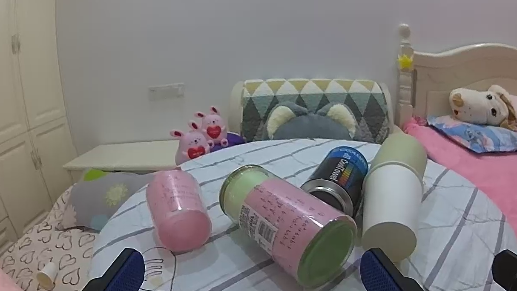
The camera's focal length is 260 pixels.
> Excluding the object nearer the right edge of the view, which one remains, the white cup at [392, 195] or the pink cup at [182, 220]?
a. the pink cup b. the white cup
a
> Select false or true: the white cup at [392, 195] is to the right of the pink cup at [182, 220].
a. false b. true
b
